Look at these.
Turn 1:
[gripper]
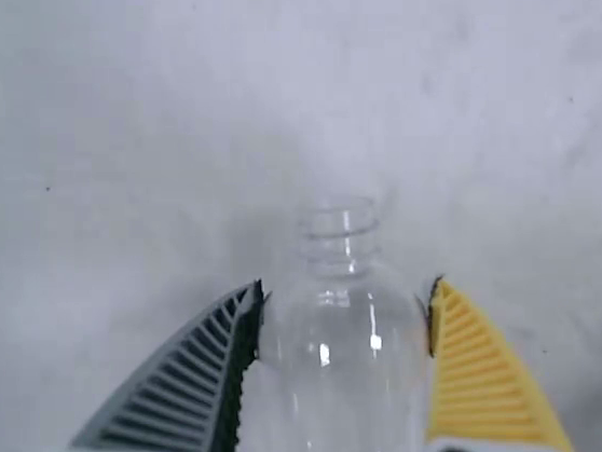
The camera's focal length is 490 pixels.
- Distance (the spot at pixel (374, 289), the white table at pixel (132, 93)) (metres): 0.086
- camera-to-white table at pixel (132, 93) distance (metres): 0.135
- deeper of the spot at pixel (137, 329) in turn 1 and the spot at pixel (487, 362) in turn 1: spot at pixel (137, 329) in turn 1
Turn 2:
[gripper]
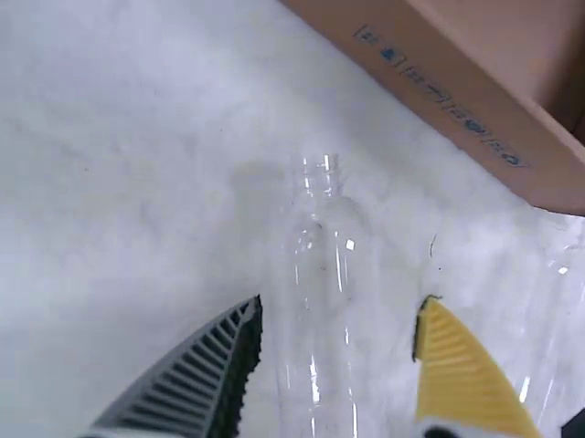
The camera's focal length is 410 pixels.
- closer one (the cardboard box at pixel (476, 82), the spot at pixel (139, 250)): cardboard box at pixel (476, 82)
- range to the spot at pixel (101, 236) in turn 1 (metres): 0.141
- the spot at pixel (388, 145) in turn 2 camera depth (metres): 0.179
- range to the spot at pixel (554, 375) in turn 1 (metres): 0.138
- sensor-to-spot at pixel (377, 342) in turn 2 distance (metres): 0.189
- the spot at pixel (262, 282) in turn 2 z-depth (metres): 0.171
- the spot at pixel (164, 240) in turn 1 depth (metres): 0.140
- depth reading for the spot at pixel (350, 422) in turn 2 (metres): 0.191
